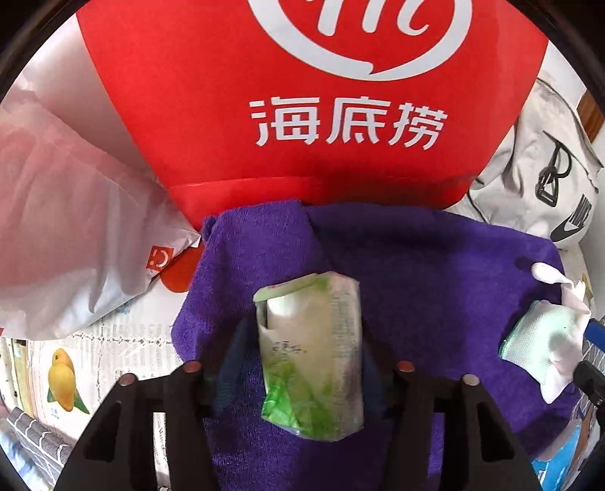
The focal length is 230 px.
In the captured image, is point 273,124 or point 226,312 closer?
point 273,124

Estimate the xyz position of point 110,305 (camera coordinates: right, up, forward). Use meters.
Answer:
(-0.132, -0.031, 0.122)

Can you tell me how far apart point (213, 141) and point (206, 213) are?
6.2 cm

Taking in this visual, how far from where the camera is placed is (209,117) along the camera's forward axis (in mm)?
83

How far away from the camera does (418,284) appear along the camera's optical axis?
5.82 inches

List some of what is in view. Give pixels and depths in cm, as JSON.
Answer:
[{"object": "purple towel", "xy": [435, 264], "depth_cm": 15.2}, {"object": "green tissue pack", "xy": [312, 355], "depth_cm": 9.1}, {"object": "red bag", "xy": [303, 113], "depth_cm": 8.7}]

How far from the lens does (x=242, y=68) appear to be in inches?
2.49

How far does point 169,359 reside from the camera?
0.131 metres

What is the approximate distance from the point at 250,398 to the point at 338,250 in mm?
104

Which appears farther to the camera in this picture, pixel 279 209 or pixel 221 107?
pixel 279 209

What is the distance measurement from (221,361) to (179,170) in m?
0.102

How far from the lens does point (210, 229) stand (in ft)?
0.506

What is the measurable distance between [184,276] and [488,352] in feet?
0.796

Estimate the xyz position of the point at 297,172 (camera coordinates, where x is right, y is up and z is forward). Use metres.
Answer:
(0.000, 0.050, 0.121)

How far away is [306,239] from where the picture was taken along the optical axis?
133 millimetres

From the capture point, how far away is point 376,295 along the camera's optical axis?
14.4 centimetres

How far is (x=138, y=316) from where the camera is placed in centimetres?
14.1

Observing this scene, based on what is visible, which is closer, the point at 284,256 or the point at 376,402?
the point at 376,402
